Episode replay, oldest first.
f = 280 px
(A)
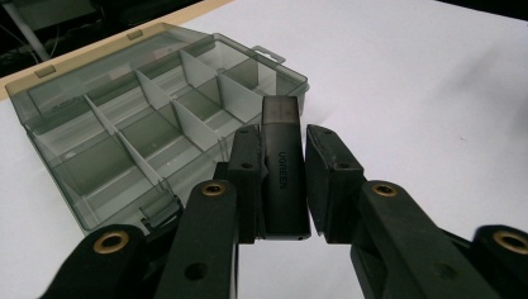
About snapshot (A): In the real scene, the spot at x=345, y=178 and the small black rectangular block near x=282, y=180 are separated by 22 millimetres, point to point.
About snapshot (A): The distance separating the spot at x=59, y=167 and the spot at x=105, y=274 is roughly 173 millimetres.
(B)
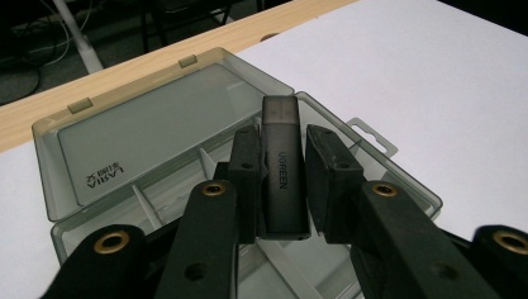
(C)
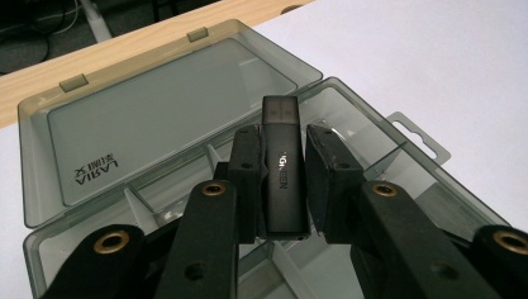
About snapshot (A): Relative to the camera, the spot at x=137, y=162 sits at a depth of 213 millimetres.
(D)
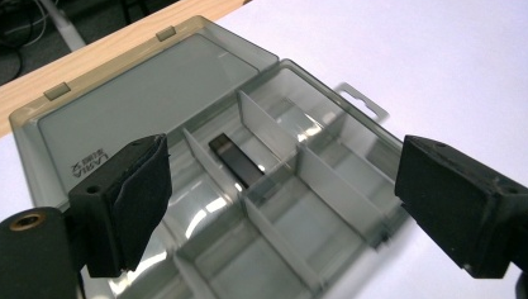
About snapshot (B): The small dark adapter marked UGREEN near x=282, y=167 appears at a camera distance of 93 millimetres.
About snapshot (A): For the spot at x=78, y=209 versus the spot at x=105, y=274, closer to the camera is the spot at x=105, y=274.
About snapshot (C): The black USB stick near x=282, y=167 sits 93 millimetres from the camera.
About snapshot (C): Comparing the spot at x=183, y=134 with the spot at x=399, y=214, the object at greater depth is the spot at x=183, y=134.
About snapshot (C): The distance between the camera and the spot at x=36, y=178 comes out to 171 millimetres.
